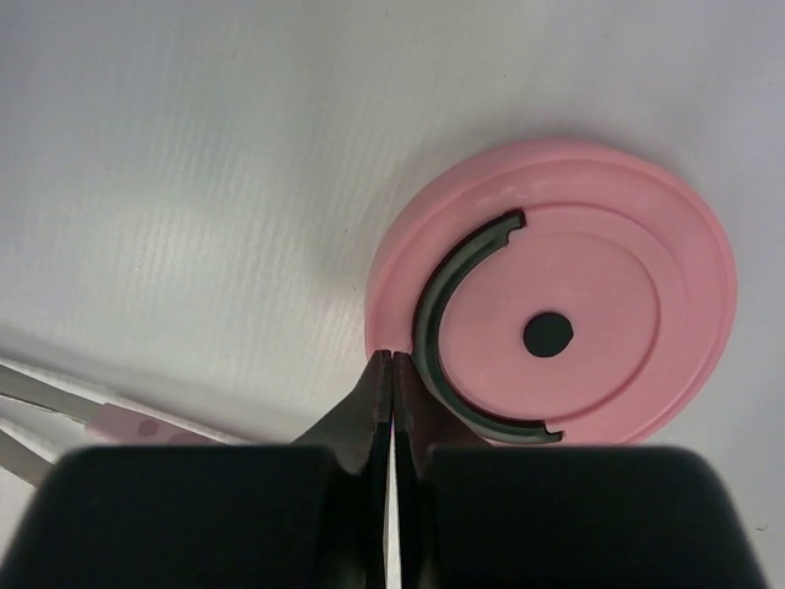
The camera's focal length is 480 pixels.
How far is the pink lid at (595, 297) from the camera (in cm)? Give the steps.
True size ~ 12.1 cm
Edge pixels: (393, 222), (724, 346)
Size in the image = sqrt((724 - 393)**2 + (346 - 222)**2) = 353 px
Distance from the camera = focal length * true size / size in the image = 480 * 12.1 / 353 = 16.5 cm
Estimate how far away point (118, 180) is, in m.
0.152
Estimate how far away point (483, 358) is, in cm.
16.8
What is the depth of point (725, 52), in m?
0.140
